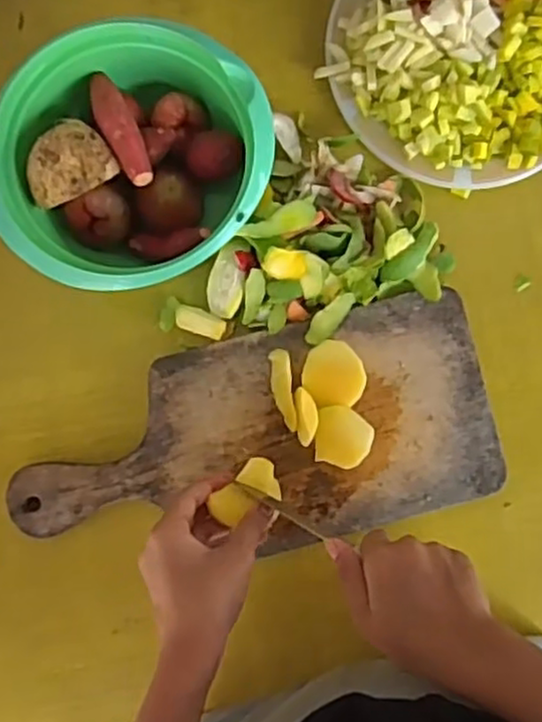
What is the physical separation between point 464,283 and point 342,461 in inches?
7.11

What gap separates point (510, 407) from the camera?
1.810ft

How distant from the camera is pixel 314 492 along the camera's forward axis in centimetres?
54.5

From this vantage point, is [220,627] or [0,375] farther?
[0,375]

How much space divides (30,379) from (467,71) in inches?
16.56

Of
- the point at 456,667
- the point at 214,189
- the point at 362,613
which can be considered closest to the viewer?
the point at 456,667

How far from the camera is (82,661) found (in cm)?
56.4

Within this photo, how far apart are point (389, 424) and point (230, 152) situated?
0.239 meters

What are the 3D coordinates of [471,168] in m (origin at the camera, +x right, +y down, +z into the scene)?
(0.162, -0.154, 0.548)

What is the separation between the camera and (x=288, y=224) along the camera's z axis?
53.4 centimetres

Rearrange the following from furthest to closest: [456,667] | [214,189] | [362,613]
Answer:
[214,189], [362,613], [456,667]

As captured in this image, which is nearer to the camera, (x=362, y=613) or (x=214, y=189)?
(x=362, y=613)

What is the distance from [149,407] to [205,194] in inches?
6.77

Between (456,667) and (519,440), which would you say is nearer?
(456,667)

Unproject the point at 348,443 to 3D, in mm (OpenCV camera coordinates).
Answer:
(61, 62, 527)

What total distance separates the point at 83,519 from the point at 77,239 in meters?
0.213

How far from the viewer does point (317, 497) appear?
0.544m

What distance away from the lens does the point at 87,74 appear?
1.780 feet

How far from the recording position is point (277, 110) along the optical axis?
58.1 cm

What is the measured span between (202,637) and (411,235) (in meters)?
0.320

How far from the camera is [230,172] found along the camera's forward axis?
0.546m

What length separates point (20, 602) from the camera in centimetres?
57.1

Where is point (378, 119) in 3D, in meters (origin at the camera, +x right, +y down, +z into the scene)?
(0.088, -0.192, 0.555)
